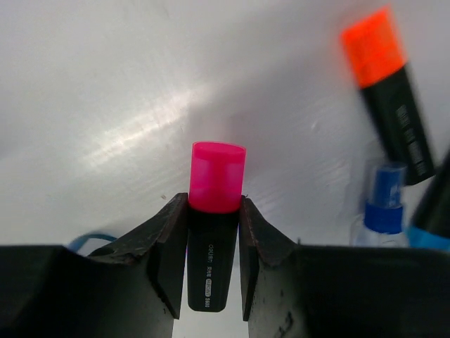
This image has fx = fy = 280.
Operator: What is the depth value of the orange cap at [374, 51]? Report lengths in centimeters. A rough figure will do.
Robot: 15
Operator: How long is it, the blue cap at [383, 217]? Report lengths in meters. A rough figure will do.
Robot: 0.04
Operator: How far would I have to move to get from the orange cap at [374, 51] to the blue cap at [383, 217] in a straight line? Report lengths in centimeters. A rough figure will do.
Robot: 10
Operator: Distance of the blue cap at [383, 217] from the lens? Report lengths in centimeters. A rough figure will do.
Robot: 17
